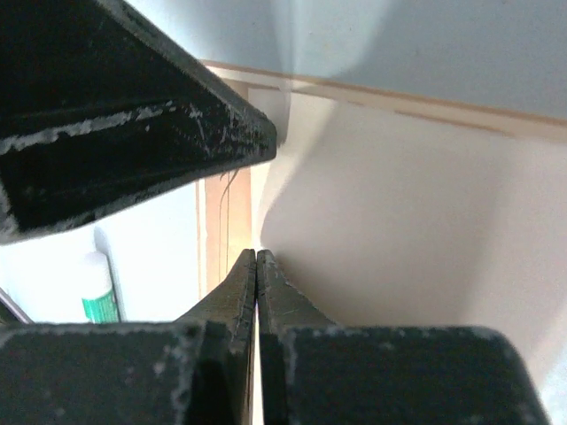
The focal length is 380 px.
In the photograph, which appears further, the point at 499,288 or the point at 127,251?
the point at 127,251

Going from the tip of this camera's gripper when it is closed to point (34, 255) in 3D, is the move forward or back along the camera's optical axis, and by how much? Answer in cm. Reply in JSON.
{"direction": "forward", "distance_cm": 14.4}

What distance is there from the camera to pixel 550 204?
0.097 m

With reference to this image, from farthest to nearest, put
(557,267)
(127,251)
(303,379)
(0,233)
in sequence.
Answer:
(127,251), (557,267), (0,233), (303,379)

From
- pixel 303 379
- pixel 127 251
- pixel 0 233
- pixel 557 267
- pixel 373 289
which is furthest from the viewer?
pixel 127 251

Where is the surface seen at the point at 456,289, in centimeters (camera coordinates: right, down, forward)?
(5.2, 2.3, 11.8)

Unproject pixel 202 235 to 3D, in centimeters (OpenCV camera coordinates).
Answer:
(-3.7, 1.1, 17.1)

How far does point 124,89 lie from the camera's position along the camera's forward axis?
9.2 cm

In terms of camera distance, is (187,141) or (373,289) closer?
(187,141)

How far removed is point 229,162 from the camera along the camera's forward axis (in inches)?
4.63

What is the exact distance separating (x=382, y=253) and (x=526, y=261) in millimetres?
39

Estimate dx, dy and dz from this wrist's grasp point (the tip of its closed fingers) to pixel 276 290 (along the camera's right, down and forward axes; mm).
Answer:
(9, 3, -49)

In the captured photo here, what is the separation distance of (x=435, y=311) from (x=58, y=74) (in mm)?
125

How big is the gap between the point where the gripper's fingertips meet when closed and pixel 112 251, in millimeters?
118

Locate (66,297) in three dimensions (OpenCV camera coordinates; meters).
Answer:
(-0.171, 0.067, 0.288)

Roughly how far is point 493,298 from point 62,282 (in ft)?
0.944

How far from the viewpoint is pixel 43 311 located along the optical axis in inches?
13.00

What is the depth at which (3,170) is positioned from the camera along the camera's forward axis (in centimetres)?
7.7

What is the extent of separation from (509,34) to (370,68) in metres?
0.033

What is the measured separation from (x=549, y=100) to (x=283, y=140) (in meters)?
0.073

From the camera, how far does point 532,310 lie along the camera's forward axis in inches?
4.27

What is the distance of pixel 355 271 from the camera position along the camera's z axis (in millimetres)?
135

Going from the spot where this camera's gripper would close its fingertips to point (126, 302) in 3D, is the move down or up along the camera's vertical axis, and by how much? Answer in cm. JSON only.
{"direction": "down", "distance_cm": 4.0}

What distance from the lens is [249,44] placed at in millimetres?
124

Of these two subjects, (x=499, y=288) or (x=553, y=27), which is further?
(x=499, y=288)

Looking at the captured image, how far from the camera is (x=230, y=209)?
15.6cm
